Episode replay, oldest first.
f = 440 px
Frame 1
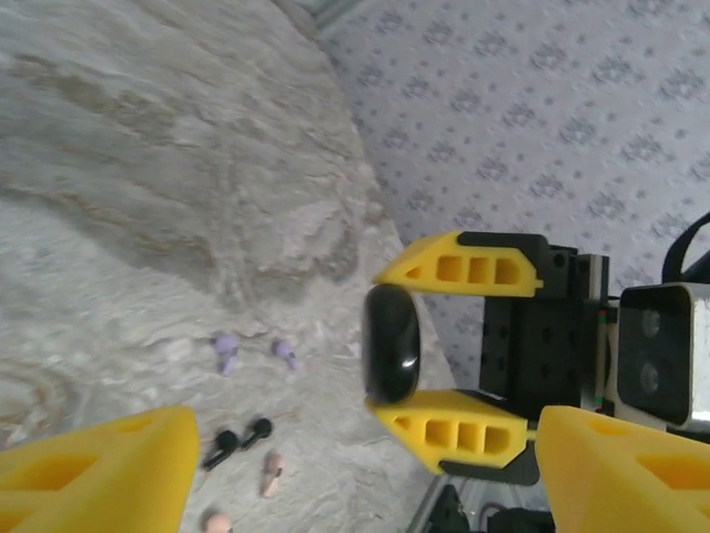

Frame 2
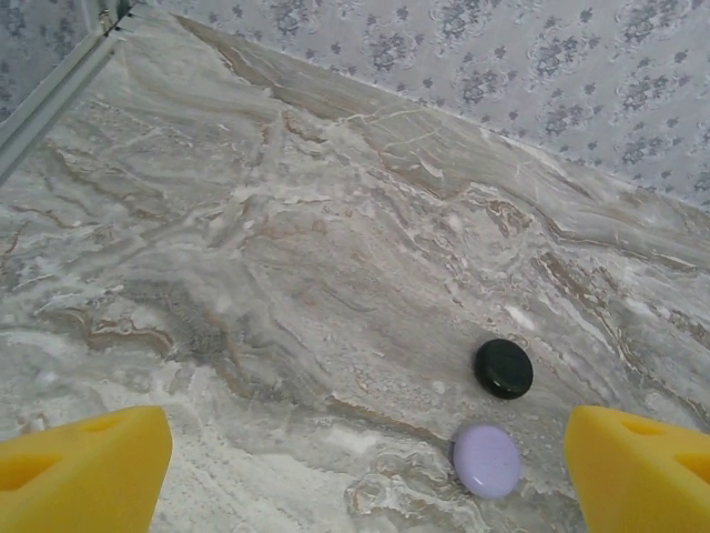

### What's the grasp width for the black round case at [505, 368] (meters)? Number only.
0.049

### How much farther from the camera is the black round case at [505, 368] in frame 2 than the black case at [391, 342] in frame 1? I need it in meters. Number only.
0.188

